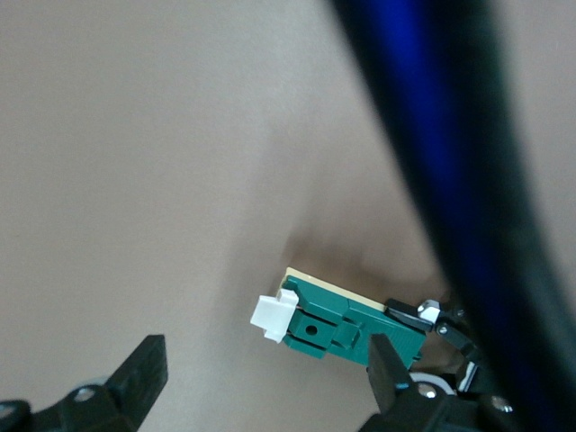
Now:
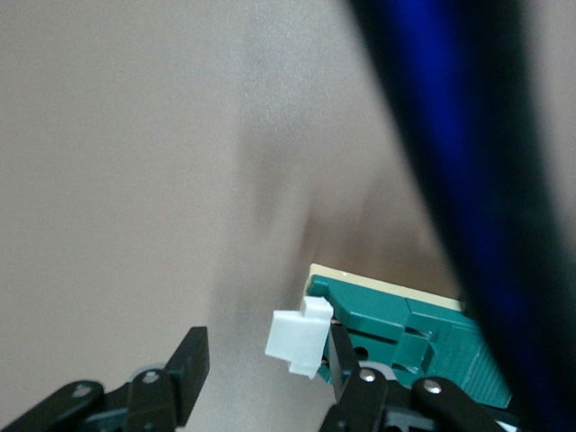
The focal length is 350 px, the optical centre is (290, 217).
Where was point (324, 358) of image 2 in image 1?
[288, 330]
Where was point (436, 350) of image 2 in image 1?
[361, 334]
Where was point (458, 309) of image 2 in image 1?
[382, 310]
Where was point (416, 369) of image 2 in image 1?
[348, 346]
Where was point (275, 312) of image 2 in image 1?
[261, 296]
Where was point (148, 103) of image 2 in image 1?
[188, 139]
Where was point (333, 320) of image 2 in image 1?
[297, 306]
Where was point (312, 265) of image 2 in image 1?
[288, 268]
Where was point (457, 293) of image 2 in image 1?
[384, 300]
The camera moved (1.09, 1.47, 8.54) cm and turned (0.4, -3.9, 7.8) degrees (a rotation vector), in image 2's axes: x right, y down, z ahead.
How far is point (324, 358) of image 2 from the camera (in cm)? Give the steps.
Same point in image 1: (288, 330)
Lens distortion: small
Without the rotation = (288, 330) rotated by (-0.4, 3.9, -7.8) degrees = (327, 331)
Disparity in y = 331 - 358 = -27 px
Pixels from centre = 331 - 217 = 114 px
Depth = (focal length * move down - pixels from centre * move ahead) / disparity = (350 * 1.47 - 114 * 8.54) / (-27) = (514.5 - 973.56) / (-27) = -459.06 / (-27) = 17.0 cm
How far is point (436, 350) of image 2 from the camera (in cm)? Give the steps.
Same point in image 1: (361, 334)
Lens distortion: small
Without the rotation = (361, 334) rotated by (-0.4, 3.9, -7.8) degrees = (402, 326)
Disparity in x = 402 - 436 = -34 px
Pixels from centre = 402 - 290 = 112 px
Depth = (focal length * move right - pixels from centre * move ahead) / disparity = (350 * 1.09 - 112 * 8.54) / (-34) = (381.5 - 956.48) / (-34) = -574.98 / (-34) = 16.9 cm
